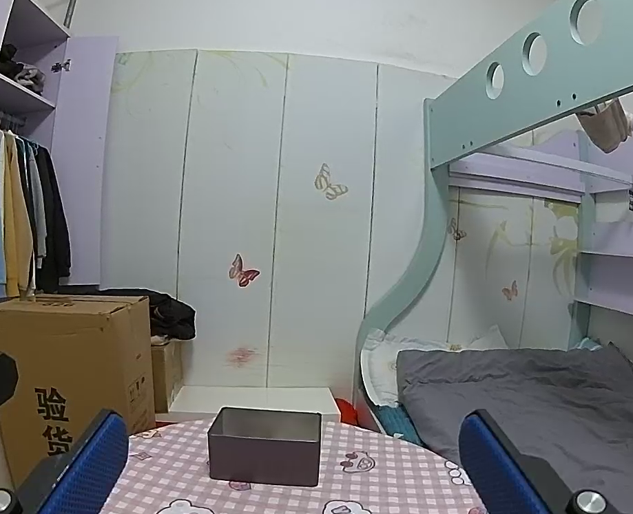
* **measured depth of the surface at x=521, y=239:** 184.2 cm.
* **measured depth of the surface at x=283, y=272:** 173.7 cm.
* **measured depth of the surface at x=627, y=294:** 152.3 cm.
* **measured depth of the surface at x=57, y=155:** 151.0 cm.
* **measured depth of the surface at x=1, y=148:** 109.5 cm.
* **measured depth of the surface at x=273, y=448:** 47.8 cm.
